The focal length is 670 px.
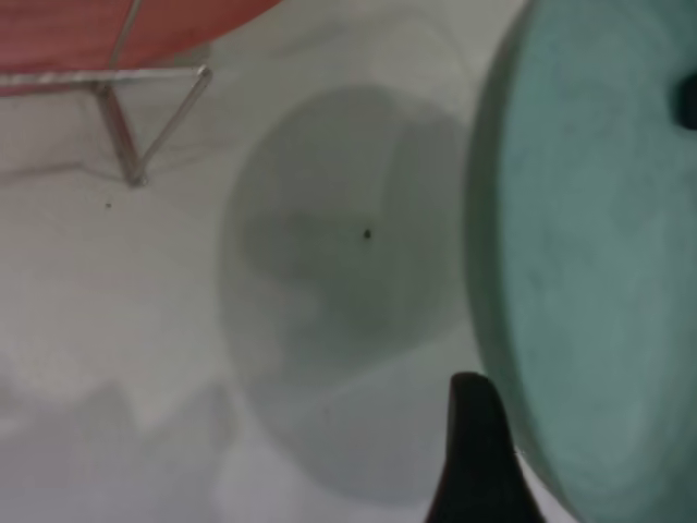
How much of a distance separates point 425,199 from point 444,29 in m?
0.070

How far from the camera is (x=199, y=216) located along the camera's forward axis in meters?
0.208

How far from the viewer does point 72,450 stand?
183mm

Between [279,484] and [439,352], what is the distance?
7.8 centimetres

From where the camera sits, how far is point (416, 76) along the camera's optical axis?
0.256 meters

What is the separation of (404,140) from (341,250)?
2.01 inches

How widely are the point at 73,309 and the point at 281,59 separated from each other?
0.107 m

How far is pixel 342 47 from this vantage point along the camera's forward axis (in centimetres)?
24.1

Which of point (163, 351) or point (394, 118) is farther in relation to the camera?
point (394, 118)

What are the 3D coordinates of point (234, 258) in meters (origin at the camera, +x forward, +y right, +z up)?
(0.213, -0.039, 0.003)

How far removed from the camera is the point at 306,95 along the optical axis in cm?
23.2

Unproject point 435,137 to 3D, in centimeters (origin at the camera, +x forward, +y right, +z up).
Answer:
(25.8, 3.1, 5.1)

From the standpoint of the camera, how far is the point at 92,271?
0.191m

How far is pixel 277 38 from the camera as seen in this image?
0.228 m

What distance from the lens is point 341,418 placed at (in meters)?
0.227

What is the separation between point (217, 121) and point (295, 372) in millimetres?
85

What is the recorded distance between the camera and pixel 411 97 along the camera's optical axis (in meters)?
0.254

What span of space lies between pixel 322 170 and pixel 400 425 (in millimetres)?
95

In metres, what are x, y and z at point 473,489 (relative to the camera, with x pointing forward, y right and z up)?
(0.089, 0.016, -0.029)
